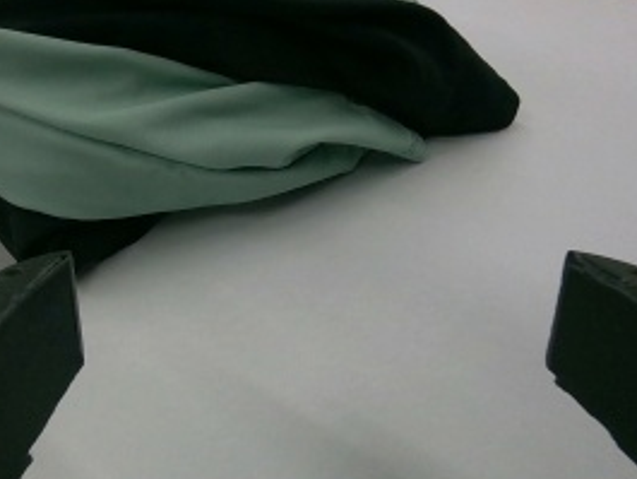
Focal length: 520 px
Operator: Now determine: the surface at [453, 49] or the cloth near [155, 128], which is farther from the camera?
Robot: The surface at [453, 49].
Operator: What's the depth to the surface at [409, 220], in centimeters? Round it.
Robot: 20 centimeters.
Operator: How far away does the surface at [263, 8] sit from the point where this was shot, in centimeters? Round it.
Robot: 18 centimeters.
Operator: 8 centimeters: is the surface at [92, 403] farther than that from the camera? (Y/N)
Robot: Y.
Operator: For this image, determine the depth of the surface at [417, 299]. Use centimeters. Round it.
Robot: 18 centimeters.
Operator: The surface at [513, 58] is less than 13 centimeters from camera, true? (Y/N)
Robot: N.
